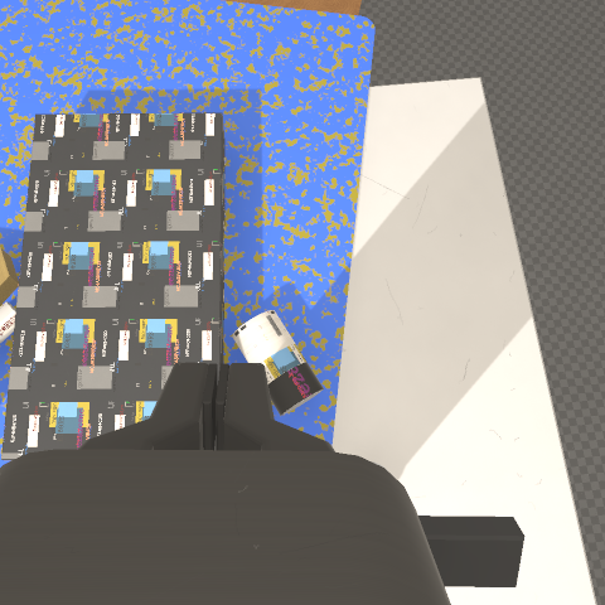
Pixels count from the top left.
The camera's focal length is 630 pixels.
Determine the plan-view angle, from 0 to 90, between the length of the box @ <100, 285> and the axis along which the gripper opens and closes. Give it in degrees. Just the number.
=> 89
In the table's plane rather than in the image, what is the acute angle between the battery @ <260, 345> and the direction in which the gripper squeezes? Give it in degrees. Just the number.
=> 59
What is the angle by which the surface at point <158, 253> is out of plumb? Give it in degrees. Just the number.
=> 90
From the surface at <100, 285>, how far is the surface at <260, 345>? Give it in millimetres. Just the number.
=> 108
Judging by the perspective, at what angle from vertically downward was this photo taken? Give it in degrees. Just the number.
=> 16
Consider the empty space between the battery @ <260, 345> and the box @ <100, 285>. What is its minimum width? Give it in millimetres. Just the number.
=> 6
